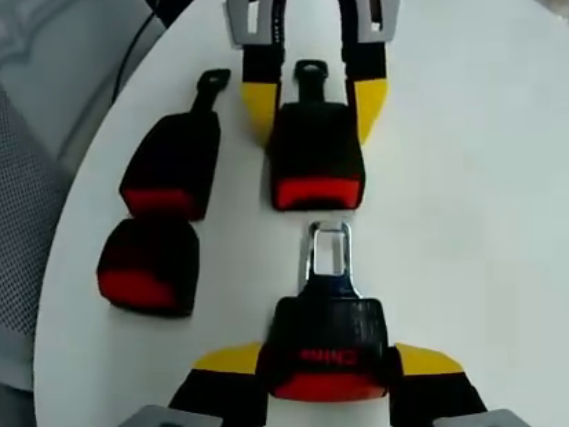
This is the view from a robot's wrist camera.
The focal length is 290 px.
Prompt: How far is pixel (453, 285) from where the picture was taken in inches?
Response: around 5.8 inches

Prompt: Estimate the camera's range to pixel (369, 146). Report lengths in inches.
Response: around 7.9 inches

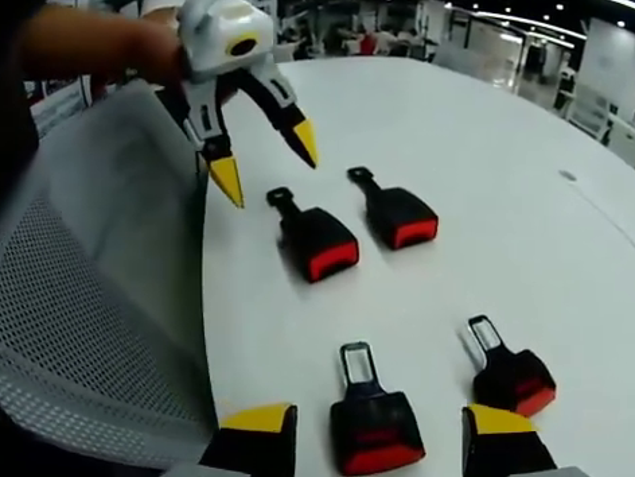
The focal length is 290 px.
Prompt: How far is pixel (159, 162) from where the picture was taken in inches?
Response: around 13.3 inches

Prompt: Estimate the camera's range to pixel (207, 218). Report lengths in inches.
Response: around 13.3 inches

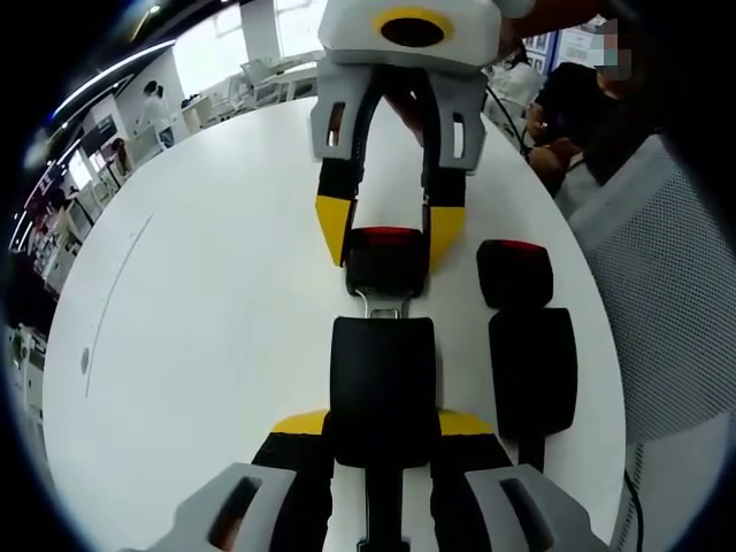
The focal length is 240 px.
Prompt: How far is pixel (469, 296) from where the picture was taken in inches?
Response: around 6.4 inches

Prompt: Estimate the camera's range to pixel (501, 436). Report lengths in inches.
Response: around 4.2 inches

